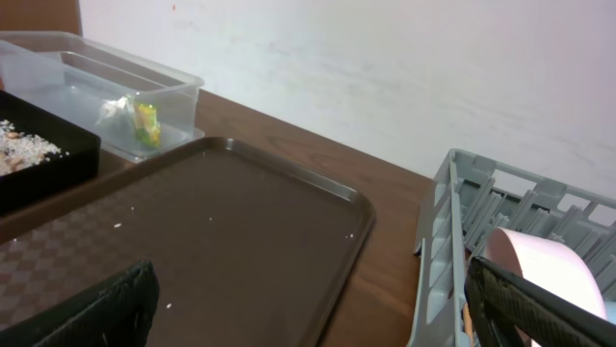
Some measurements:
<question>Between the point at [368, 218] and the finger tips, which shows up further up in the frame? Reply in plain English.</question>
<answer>In the frame, the point at [368, 218] appears further up.</answer>
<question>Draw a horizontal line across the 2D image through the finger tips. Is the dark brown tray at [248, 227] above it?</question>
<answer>Yes.</answer>
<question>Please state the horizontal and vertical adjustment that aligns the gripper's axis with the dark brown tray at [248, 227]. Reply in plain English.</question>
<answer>To center the dark brown tray at [248, 227] on the tool axis, the gripper moves 6.7 cm to the left and 14.0 cm down.</answer>
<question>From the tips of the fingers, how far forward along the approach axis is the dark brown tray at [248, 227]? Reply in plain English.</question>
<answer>The forward distance from the fingertips along the gripper's pointing direction to the dark brown tray at [248, 227] is 23.3 cm.</answer>
